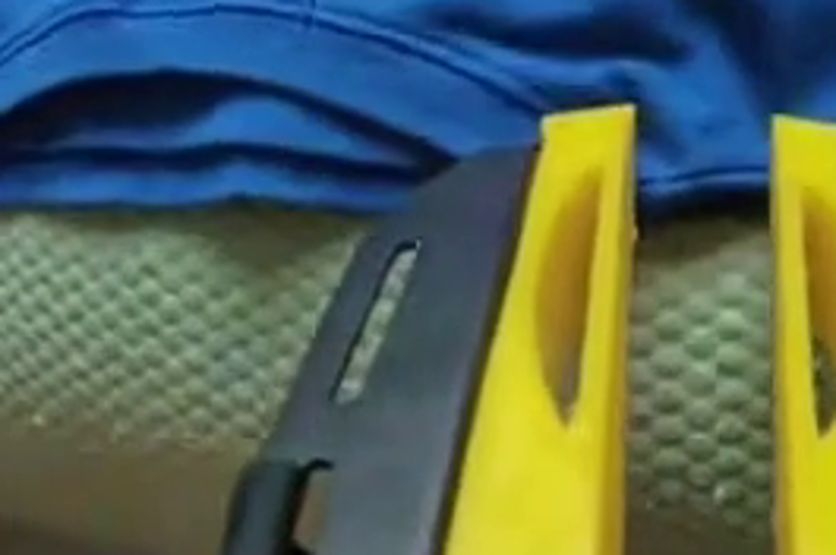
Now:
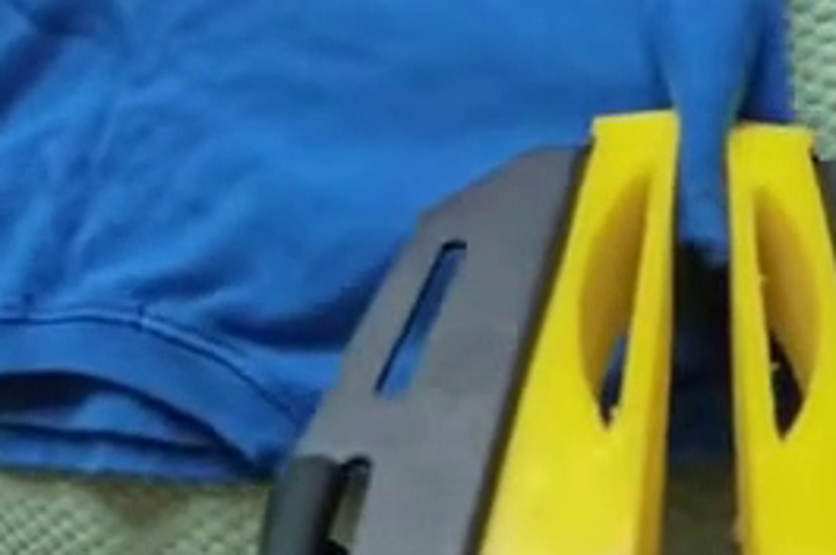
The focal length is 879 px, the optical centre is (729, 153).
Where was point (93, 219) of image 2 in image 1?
out of view
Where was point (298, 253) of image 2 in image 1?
out of view
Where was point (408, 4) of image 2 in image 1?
out of view
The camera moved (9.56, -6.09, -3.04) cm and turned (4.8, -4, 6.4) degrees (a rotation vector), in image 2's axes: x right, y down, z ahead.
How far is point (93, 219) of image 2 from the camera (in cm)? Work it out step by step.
In image 1: out of view, so can't triangulate
Depth by eye ≈ 27.1 cm
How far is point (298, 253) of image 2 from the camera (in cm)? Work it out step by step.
In image 1: out of view, so can't triangulate
Depth by eye ≈ 24.5 cm
